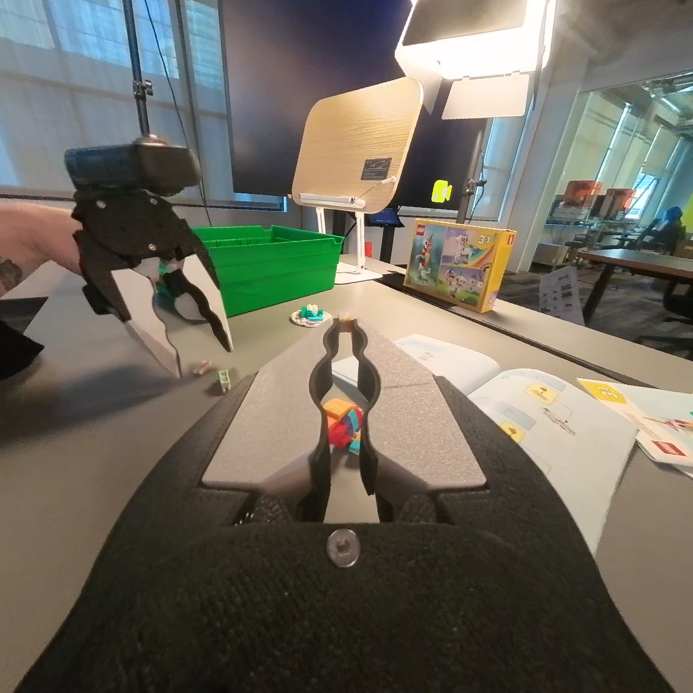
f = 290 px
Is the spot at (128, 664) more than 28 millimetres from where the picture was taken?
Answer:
Yes.
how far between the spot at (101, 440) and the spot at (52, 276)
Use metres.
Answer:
Approximately 3.073 metres.
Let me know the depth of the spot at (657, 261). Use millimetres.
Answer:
Approximately 1753 millimetres.
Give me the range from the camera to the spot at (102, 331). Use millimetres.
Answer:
Approximately 361 millimetres.
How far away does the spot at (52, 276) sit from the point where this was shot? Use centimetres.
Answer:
Approximately 231.2 centimetres.
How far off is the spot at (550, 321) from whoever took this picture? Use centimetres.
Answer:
Approximately 52.0 centimetres.
